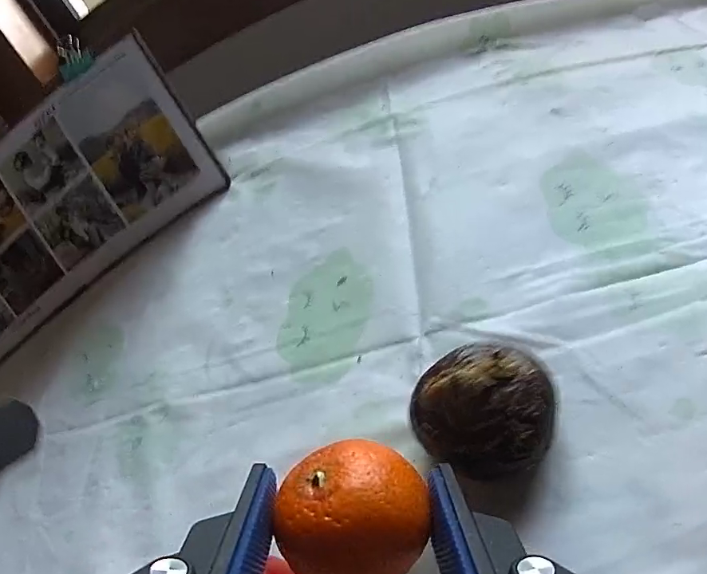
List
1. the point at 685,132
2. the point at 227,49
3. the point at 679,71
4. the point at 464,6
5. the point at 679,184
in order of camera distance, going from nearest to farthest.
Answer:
the point at 679,184 → the point at 685,132 → the point at 679,71 → the point at 464,6 → the point at 227,49

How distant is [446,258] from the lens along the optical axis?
19.8cm

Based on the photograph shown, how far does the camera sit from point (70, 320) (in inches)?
12.68

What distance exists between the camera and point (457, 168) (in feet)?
0.786

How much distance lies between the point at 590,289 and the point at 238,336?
151mm

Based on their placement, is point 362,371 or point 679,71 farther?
point 679,71

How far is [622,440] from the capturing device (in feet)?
0.386

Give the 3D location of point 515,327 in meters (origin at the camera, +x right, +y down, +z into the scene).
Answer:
(0.055, 0.013, 0.161)

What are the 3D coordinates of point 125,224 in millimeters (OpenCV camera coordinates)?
(-170, -51, 339)

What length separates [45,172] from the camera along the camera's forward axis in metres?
0.313

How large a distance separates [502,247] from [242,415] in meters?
0.123

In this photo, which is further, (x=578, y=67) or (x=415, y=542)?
(x=578, y=67)

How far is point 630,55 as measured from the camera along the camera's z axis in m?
0.263

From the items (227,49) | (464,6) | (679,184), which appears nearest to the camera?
(679,184)

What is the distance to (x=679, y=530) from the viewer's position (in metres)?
0.093

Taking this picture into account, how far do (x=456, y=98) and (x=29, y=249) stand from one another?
1.087ft

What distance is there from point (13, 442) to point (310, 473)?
3.72 inches

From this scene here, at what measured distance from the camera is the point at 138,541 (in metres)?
0.160

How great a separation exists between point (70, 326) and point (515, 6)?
1.393 ft

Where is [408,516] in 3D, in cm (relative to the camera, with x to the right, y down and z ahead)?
(1.2, 5.0, 9.9)

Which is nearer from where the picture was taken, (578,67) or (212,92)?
(578,67)

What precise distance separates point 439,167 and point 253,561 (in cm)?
21.1

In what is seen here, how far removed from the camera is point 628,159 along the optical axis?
0.644 feet
